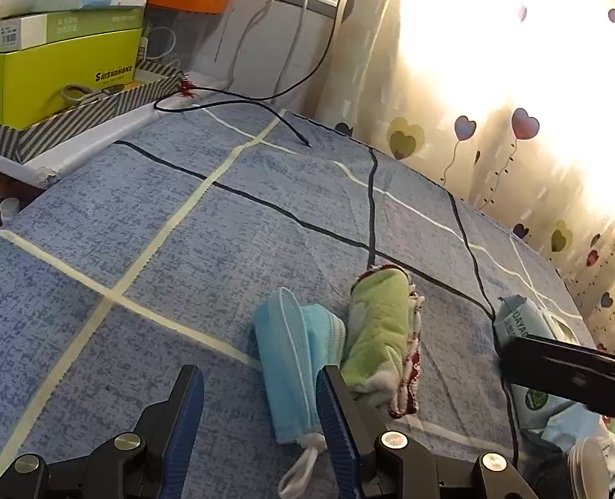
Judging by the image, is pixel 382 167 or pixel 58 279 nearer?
pixel 58 279

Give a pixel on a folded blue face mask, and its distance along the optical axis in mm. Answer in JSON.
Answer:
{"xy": [293, 354], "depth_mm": 168}

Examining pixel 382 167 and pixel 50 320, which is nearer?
pixel 50 320

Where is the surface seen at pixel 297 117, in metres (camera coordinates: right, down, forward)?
(-0.011, -0.221, 0.552)

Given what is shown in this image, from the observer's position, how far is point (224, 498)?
0.413 feet

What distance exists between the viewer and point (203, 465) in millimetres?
134

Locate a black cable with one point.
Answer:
(244, 100)

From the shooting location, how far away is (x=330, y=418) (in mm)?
93

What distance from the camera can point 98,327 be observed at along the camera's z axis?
16.1cm

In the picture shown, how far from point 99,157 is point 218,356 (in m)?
0.220

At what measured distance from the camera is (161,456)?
0.063 m

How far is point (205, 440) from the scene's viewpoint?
0.144 metres

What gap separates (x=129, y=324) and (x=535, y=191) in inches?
30.05

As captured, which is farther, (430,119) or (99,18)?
(430,119)

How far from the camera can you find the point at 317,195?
366 millimetres

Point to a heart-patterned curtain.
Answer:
[540, 106]

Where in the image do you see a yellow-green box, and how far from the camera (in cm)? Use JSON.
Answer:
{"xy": [44, 78], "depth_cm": 26.2}

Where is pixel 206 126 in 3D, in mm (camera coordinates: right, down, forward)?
(-118, -152, 390)

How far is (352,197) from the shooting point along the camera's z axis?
0.398m

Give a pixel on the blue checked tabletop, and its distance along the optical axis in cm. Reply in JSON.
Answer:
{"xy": [124, 270], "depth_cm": 19.7}

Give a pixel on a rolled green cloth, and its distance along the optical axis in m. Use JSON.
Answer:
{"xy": [376, 326], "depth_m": 0.185}

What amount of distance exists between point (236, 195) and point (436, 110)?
42.8 cm

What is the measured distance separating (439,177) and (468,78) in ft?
0.659
